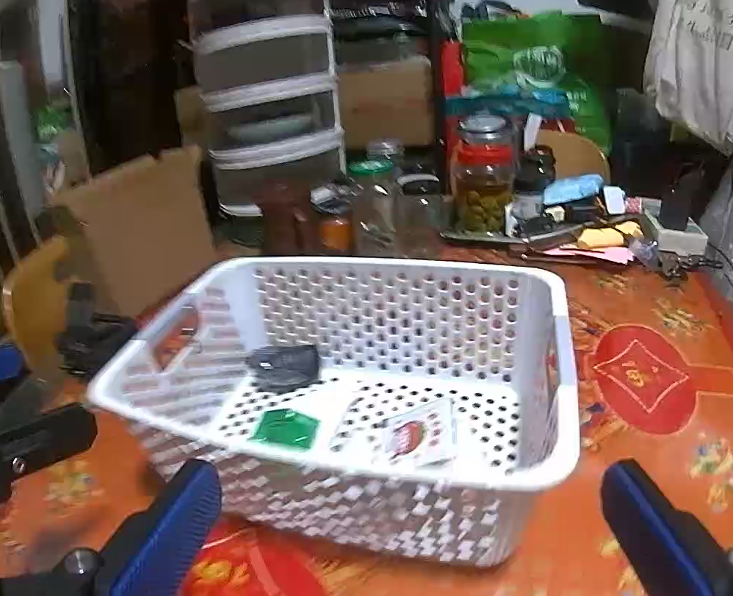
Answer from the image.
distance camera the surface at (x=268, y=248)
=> approximately 67.6 cm
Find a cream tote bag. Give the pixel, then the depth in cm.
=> (x=703, y=40), 53.4 cm
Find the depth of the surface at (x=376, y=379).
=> approximately 42.0 cm
